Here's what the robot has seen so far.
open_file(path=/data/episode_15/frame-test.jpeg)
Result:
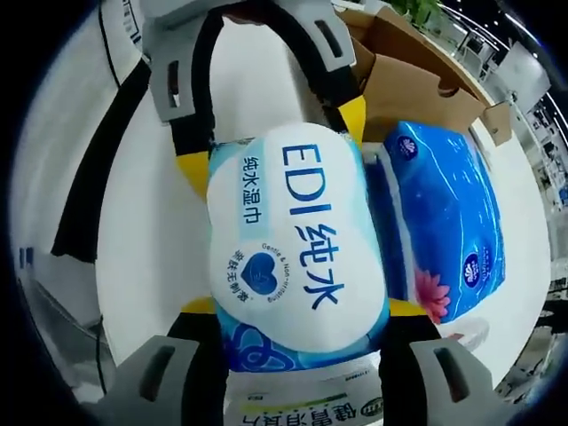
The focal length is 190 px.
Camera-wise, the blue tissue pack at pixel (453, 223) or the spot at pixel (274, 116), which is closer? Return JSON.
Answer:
{"value": "blue tissue pack at pixel (453, 223)"}
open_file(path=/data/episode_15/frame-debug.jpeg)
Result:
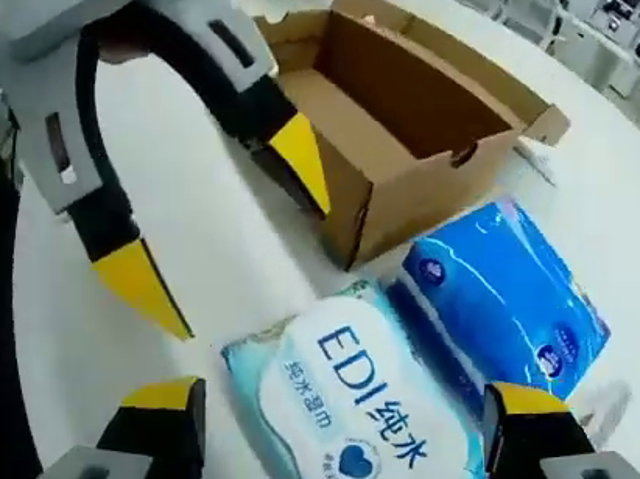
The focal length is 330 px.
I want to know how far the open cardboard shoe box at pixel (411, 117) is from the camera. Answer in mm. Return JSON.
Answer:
{"value_mm": 307}
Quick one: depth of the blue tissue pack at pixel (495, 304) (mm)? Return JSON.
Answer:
{"value_mm": 160}
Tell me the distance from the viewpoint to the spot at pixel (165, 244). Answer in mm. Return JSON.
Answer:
{"value_mm": 244}
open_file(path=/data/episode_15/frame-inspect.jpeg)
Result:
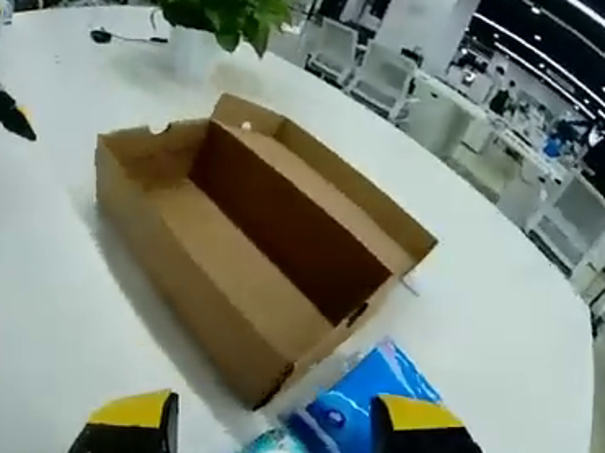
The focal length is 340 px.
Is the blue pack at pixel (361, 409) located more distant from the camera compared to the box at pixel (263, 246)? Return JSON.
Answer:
{"value": false}
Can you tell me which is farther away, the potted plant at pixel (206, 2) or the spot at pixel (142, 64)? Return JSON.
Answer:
{"value": "spot at pixel (142, 64)"}
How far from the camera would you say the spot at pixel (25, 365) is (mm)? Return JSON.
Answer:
{"value_mm": 191}
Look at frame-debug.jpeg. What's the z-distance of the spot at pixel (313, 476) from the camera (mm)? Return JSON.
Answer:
{"value_mm": 112}
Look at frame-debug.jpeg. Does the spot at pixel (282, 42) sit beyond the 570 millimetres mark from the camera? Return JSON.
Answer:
{"value": false}
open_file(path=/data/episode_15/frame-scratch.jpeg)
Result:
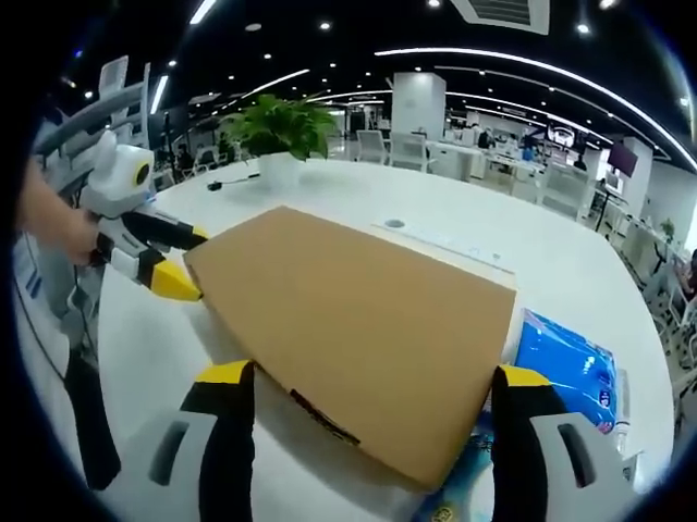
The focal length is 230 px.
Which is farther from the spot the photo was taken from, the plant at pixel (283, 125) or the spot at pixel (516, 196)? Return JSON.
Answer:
{"value": "spot at pixel (516, 196)"}
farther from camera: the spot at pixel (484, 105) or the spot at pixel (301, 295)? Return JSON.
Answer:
{"value": "spot at pixel (484, 105)"}
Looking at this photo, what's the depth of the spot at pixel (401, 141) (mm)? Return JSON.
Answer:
{"value_mm": 2619}
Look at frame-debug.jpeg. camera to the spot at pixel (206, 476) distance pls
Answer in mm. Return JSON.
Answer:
{"value_mm": 152}
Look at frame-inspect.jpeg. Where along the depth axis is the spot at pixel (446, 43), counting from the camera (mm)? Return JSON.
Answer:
{"value_mm": 4672}
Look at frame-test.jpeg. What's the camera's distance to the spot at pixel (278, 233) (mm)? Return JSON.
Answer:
{"value_mm": 73}
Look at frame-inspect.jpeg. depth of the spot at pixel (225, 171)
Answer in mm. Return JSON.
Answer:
{"value_mm": 409}
